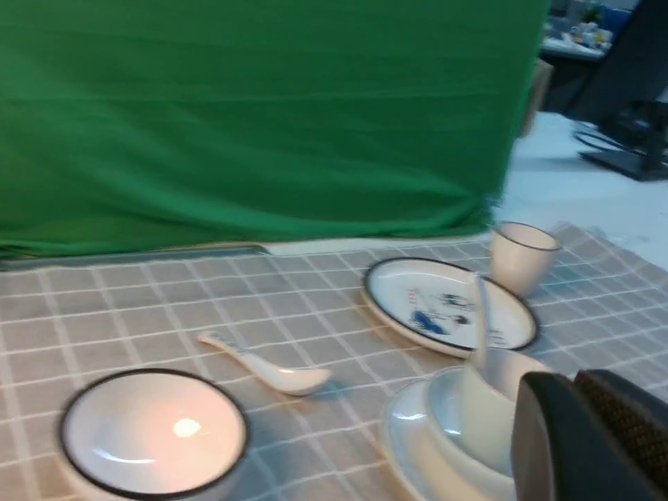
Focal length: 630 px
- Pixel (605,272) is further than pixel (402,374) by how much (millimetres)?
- 335 millimeters
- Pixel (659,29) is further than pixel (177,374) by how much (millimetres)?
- 970 millimeters
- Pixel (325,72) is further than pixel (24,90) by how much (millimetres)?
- 150 millimeters
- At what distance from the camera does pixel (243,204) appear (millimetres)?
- 722 millimeters
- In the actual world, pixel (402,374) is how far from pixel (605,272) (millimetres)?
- 474 millimeters
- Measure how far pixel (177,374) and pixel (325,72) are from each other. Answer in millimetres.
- 412 millimeters
